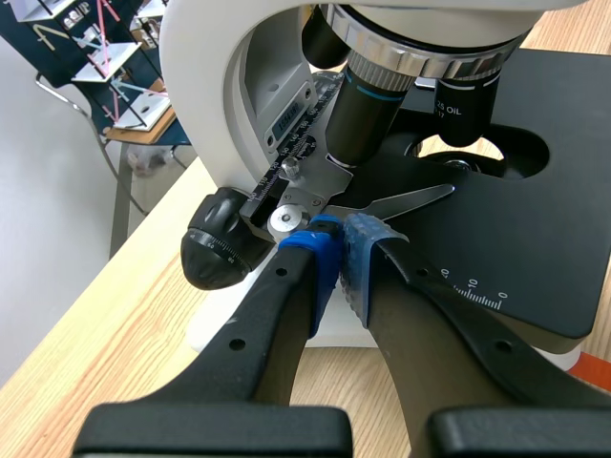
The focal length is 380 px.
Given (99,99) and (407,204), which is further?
(99,99)

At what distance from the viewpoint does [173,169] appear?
5.615 feet

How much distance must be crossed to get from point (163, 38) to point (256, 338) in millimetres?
138

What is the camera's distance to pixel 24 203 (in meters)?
1.089

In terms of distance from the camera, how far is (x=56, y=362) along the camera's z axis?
37.7 cm

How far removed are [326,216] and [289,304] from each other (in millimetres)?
55

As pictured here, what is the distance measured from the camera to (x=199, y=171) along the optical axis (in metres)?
0.480

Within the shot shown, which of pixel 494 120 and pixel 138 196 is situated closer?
pixel 494 120

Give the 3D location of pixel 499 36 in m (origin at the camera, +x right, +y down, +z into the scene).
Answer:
(0.049, -0.051, 0.095)

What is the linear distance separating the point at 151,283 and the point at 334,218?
1.077 feet

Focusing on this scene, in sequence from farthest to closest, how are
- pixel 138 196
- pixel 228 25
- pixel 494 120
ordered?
1. pixel 138 196
2. pixel 494 120
3. pixel 228 25

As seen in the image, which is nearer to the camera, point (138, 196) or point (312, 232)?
point (312, 232)

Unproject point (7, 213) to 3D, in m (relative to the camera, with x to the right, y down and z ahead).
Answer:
(-0.850, -0.064, 1.047)

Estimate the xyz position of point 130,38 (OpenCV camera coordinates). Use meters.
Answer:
(-0.501, -0.555, 1.044)

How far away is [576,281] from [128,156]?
1942 mm

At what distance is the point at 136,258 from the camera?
0.424 meters

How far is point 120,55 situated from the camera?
0.984 meters

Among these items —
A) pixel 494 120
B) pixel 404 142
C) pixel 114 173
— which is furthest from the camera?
pixel 114 173

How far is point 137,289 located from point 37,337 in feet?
3.066

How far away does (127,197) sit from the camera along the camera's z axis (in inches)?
59.99

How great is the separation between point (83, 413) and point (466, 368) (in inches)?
15.11

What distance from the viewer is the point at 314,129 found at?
18.8 centimetres

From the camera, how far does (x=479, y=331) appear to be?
7.2 centimetres
